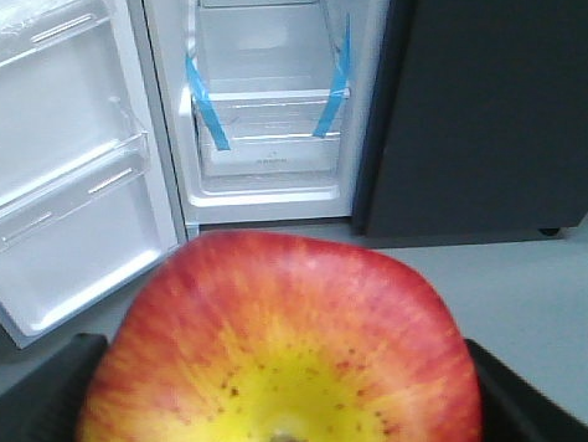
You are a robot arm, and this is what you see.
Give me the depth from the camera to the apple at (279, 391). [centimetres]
9cm.
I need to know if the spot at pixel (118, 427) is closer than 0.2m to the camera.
Yep.
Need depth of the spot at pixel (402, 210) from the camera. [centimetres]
125cm.
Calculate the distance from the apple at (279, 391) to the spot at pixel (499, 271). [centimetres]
132cm.
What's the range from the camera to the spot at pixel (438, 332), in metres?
0.10m.
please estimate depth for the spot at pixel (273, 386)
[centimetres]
9cm.
